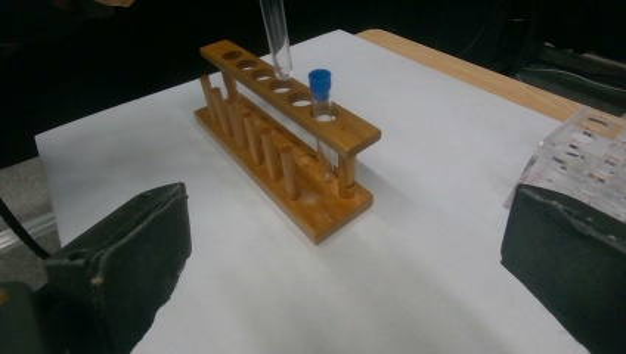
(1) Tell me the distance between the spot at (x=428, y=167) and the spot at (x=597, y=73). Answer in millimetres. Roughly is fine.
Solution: 1970
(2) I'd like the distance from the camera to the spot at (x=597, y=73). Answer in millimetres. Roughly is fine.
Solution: 1656
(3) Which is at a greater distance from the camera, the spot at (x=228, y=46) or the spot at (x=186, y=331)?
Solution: spot at (x=228, y=46)
